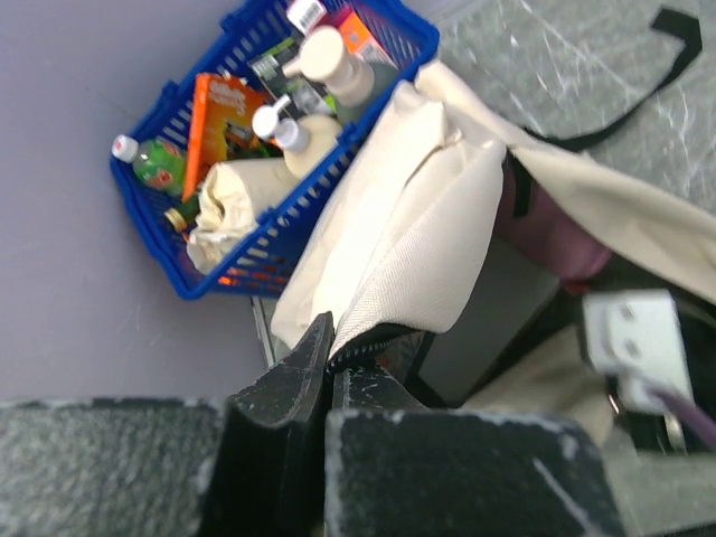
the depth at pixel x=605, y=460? Somewhere near 45.7 centimeters.
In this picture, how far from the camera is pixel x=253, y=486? Pixel x=253, y=486 sits about 4.9 centimeters away.
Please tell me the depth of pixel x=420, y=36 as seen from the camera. Its depth is about 44.9 centimeters.
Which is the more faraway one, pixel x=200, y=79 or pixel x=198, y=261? Pixel x=200, y=79 is farther.
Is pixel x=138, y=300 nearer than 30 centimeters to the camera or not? No.
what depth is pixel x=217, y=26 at The depth is 61.3 centimeters.
